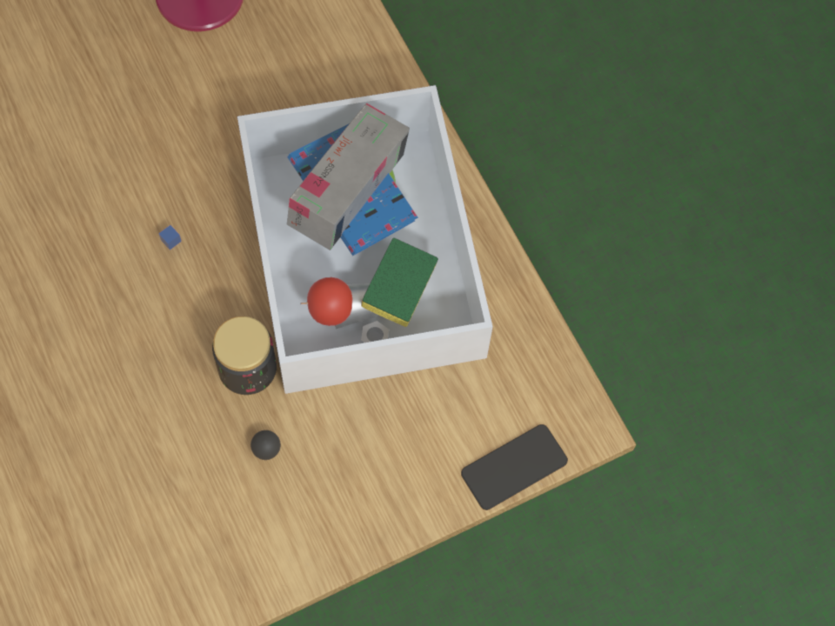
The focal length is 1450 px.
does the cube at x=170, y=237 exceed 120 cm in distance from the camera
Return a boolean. True
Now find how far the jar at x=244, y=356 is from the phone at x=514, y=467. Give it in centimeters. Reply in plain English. Straight line: 41 cm.
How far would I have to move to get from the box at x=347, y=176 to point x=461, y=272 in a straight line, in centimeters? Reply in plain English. That's roughly 25 cm.
